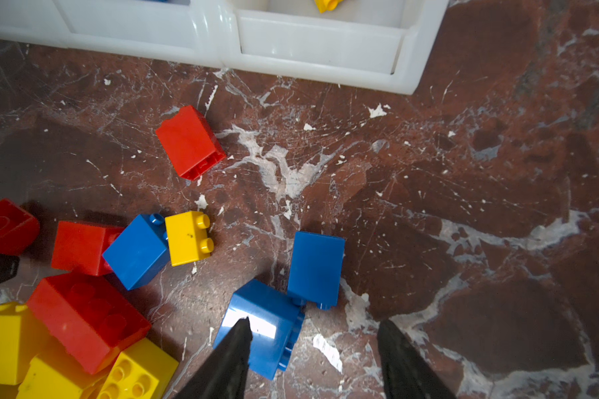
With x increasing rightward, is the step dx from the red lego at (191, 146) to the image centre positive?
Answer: yes
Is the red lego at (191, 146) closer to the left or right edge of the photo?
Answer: left
